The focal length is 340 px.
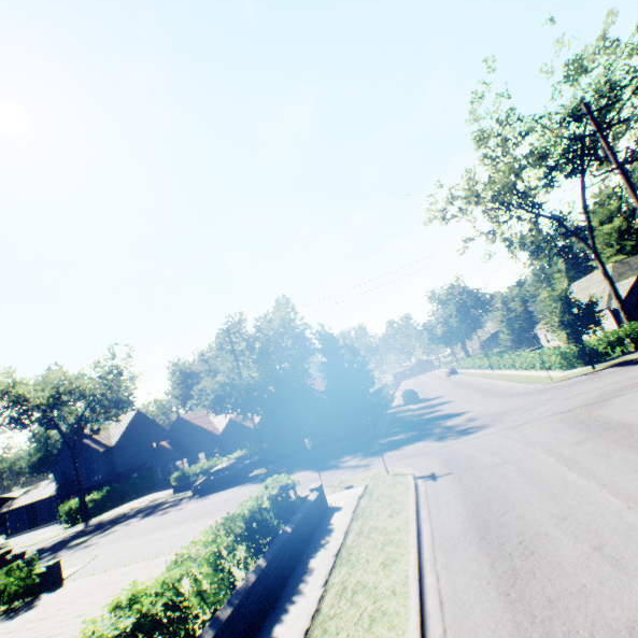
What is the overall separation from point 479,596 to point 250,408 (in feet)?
78.1

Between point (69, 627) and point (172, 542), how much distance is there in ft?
17.8

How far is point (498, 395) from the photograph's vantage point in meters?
25.4

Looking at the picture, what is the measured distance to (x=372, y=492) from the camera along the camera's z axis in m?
12.7

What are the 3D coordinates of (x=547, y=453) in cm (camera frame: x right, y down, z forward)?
(742, 442, 1087)

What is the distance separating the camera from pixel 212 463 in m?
32.2

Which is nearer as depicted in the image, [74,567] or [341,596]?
[341,596]

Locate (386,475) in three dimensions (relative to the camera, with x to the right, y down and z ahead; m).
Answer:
(2.88, 6.67, 14.32)

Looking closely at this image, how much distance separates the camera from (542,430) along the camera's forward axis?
43.6ft

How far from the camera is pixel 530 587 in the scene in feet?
17.8

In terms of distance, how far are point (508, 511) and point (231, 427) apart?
121ft

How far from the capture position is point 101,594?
1208cm

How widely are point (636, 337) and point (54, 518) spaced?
6785 cm

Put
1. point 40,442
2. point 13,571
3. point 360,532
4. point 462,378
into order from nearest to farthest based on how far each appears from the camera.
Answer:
point 360,532 → point 13,571 → point 462,378 → point 40,442

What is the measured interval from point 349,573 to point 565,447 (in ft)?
27.0

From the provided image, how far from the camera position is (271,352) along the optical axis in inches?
1174

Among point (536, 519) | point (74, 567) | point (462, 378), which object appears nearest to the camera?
point (536, 519)

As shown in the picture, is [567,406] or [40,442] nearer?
[567,406]

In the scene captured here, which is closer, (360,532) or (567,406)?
(360,532)

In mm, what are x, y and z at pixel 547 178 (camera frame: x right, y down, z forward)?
(19073, -11647, 28706)

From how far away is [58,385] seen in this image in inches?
1565

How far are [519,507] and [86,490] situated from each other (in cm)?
5523

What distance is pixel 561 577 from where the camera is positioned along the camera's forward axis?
543cm
